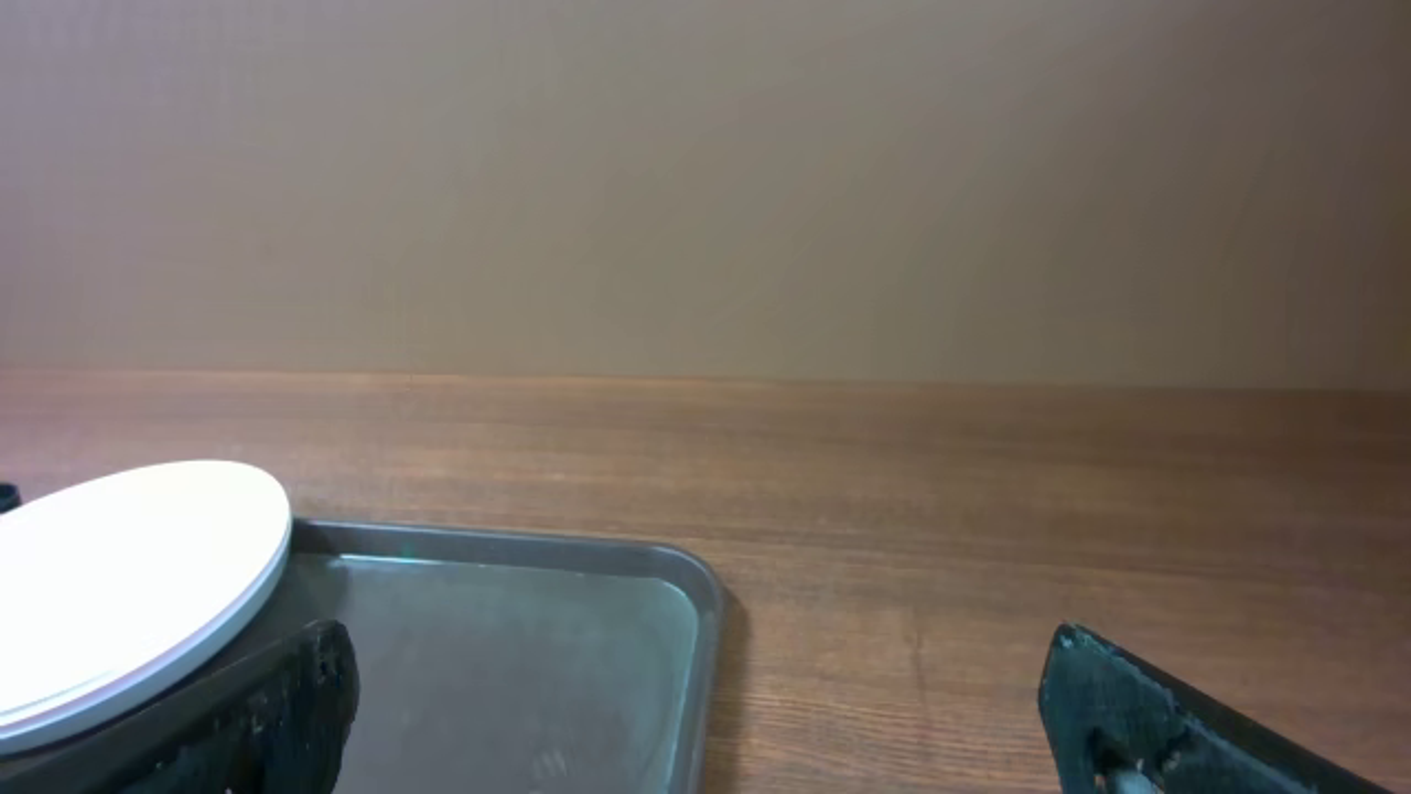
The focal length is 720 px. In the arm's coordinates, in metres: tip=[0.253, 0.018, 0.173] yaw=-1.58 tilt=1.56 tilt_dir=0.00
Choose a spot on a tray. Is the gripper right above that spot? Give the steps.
Tray: pixel (552, 649)
Where the gripper would land: below the picture
Gap right in the picture ~ -0.078 m
Gap up in the picture ~ 0.190 m
Picture right, in the arm's axes = (cos(yaw), sin(yaw)) = (cos(-1.58), sin(-1.58)) = (-0.009, -1.000)
Picture up, in the arm's axes = (-sin(yaw), cos(yaw)) = (1.000, -0.009)
Move = gap right * picture right + gap up * picture up = -0.078 * (-0.009, -1.000) + 0.190 * (1.000, -0.009) = (0.191, 0.076) m
New position = tip + move = (0.253, 0.018) + (0.191, 0.076) = (0.444, 0.094) m
Distance to move = sqrt(0.191**2 + 0.076**2) = 0.206 m
Lined up (within 0.02 m)? 0.206 >= 0.02, so no
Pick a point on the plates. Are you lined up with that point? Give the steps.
Plates: pixel (122, 576)
Where the gripper would land: below the picture
Gap right in the picture ~ -0.315 m
Gap up in the picture ~ 0.227 m
Picture right, in the arm's axes = (cos(yaw), sin(yaw)) = (cos(-1.58), sin(-1.58)) = (-0.009, -1.000)
Picture up, in the arm's axes = (-sin(yaw), cos(yaw)) = (1.000, -0.009)
Move = gap right * picture right + gap up * picture up = -0.315 * (-0.009, -1.000) + 0.227 * (1.000, -0.009) = (0.230, 0.313) m
New position = tip + move = (0.253, 0.018) + (0.230, 0.313) = (0.483, 0.331) m
Distance to move = sqrt(0.230**2 + 0.313**2) = 0.388 m
Lined up (within 0.02 m)? 0.388 >= 0.02, so no
